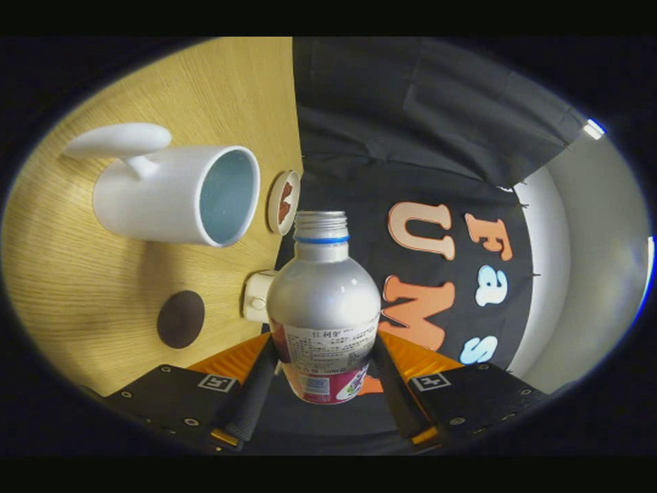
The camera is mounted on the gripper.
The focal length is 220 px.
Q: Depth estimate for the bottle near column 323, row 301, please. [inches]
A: 4.0 in.
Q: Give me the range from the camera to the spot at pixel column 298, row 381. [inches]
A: 4.7 in.
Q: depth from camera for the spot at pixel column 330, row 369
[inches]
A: 4.3 in.
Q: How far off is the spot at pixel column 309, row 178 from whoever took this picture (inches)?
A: 36.3 in.
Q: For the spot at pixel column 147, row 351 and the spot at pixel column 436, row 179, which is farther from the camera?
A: The spot at pixel column 436, row 179.
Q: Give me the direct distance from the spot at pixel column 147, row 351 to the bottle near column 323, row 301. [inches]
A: 8.6 in.
